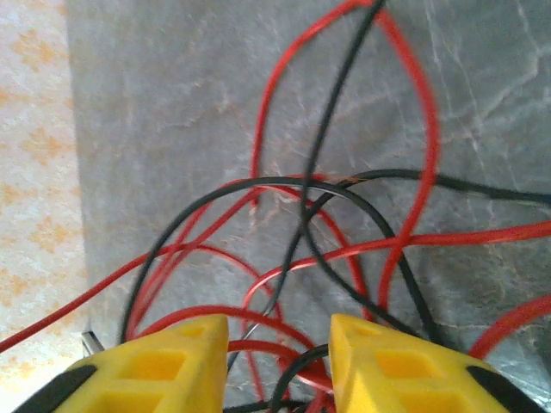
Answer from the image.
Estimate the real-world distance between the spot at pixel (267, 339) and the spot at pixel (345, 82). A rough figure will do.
~0.13 m

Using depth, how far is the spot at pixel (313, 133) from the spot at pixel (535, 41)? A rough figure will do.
~0.08 m

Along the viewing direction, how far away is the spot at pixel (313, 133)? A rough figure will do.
~0.14 m

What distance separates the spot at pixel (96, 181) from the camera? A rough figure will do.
~0.41 m

